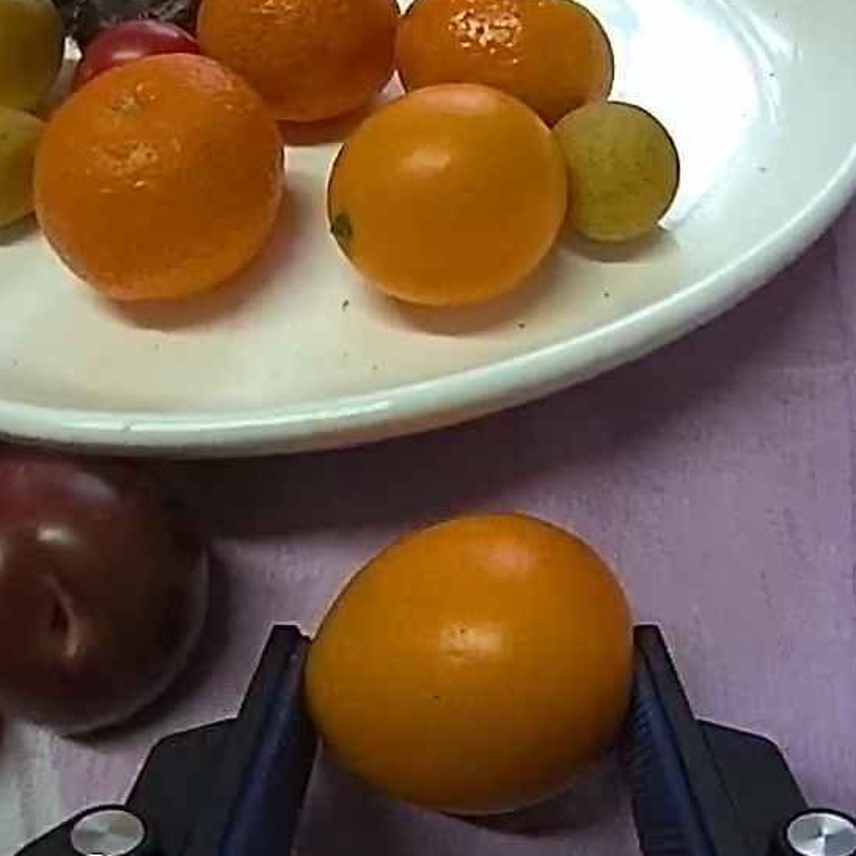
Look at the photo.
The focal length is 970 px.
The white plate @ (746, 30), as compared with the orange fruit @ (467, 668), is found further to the right in the image.
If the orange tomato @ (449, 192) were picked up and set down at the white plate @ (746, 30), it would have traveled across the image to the right.
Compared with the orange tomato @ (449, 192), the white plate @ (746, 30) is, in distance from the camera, farther.
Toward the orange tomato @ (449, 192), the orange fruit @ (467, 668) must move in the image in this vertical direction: up.
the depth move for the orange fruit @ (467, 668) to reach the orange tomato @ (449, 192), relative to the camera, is farther
